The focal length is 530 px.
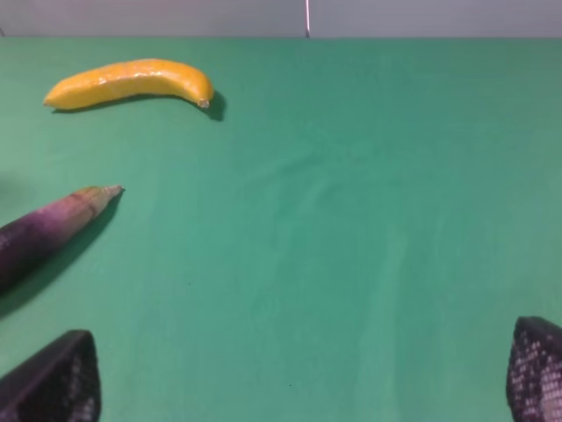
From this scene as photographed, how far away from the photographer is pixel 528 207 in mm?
450

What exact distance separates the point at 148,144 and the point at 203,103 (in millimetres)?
69

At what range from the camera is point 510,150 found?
1.634 feet

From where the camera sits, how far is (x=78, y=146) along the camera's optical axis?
54.2 cm

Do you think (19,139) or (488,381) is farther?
(19,139)

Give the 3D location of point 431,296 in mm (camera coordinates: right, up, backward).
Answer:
(114, -61, -398)

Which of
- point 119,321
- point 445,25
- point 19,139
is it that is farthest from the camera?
point 445,25

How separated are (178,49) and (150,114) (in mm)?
126

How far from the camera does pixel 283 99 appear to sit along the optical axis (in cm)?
57.3

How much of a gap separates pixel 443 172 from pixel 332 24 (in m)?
0.251

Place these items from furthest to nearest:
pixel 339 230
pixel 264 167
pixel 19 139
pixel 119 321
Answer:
pixel 19 139, pixel 264 167, pixel 339 230, pixel 119 321

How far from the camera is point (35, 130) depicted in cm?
56.4

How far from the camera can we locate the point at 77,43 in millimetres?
675

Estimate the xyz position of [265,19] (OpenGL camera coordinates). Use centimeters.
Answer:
(-1.6, 23.2, -63.5)

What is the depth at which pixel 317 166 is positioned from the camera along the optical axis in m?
0.499

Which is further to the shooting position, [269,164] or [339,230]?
[269,164]

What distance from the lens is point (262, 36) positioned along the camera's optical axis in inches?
25.72

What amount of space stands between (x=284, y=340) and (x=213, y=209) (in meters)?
0.145

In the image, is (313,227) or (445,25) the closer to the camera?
(313,227)

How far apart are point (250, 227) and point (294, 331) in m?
0.108

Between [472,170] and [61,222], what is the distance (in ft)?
1.183

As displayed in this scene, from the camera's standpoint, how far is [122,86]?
1.878ft

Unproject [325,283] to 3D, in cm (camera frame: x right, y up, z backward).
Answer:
(3.6, -5.4, -41.1)
